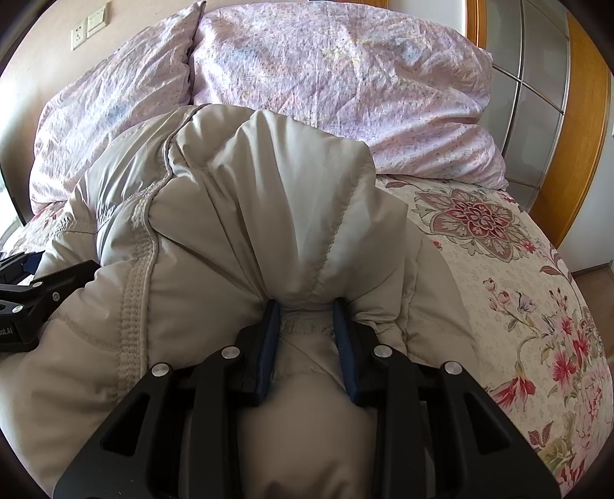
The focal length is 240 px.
d_depth(point (x=383, y=119), point (x=151, y=261)): 195 mm.
